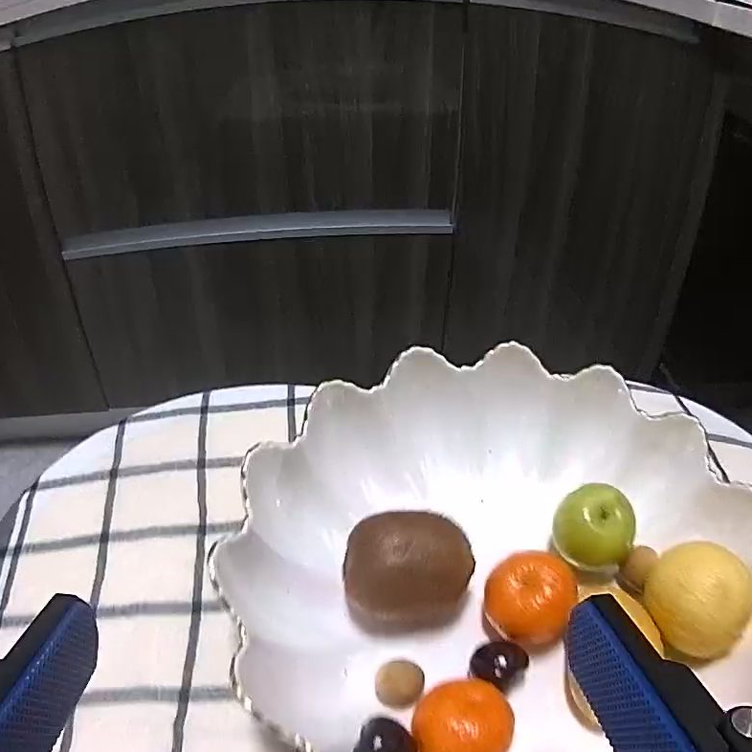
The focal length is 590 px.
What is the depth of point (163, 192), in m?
0.76
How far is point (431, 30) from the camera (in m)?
0.61
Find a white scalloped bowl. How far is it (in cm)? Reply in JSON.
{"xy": [434, 435], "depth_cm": 35.4}
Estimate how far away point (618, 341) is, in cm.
94.6
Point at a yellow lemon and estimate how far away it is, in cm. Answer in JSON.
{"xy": [698, 598], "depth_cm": 22.7}
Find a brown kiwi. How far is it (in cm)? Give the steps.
Pixel: (409, 569)
Edge pixels: (342, 574), (474, 568)
Size in the image = sqrt((474 - 342)^2 + (574 - 568)^2) = 132 px
True size: about 6.2 cm
Distance from the camera = focal length * true size / size in the image = 590 * 6.2 / 132 = 27.7 cm
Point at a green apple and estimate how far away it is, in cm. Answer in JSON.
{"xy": [595, 525], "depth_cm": 28.1}
